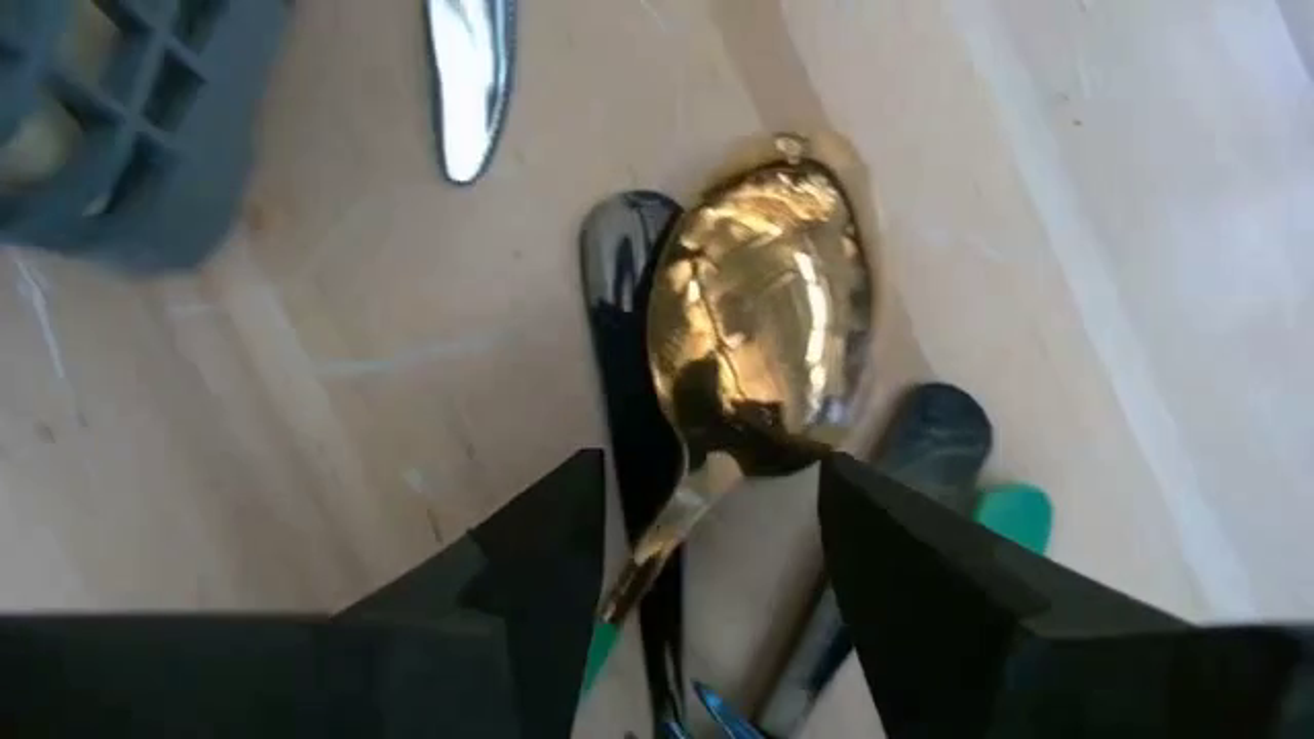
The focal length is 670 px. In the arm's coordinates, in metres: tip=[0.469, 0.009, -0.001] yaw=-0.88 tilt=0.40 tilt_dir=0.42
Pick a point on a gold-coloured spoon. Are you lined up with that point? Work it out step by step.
Gold-coloured spoon: at (760, 304)
Going straight down, the gripper lands at: (717, 481)
Offset right in the picture ≈ 0.004 m
Offset up in the picture ≈ 0.027 m
Picture right, in the arm's axes = (cos(yaw), sin(yaw)) = (cos(-0.88), sin(-0.88)) = (0.637, -0.771)
Picture up, in the arm's axes = (-sin(yaw), cos(yaw)) = (0.771, 0.637)
Move = offset right × picture right + offset up × picture up = 0.004 × (0.637, -0.771) + 0.027 × (0.771, 0.637) = (0.023, 0.014) m
Goal = tip + move = (0.469, 0.009) + (0.023, 0.014) = (0.492, 0.023) m
Distance to move = √(0.023² + 0.014²) = 0.027 m
Lined up (within 0.02 m)? 0.027 ≥ 0.02, so no
